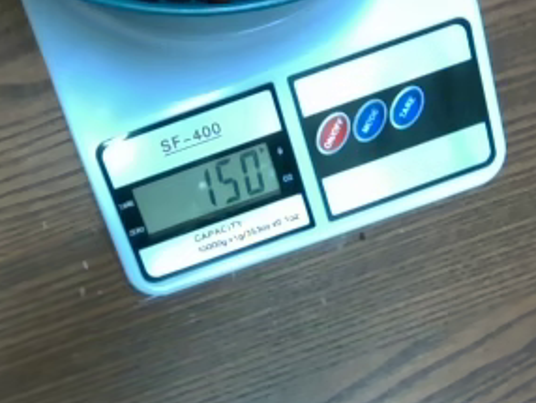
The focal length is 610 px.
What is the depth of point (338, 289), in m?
0.253
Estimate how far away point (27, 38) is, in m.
0.233
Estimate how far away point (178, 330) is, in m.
0.253
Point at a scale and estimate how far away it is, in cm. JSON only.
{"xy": [98, 74], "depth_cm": 21.5}
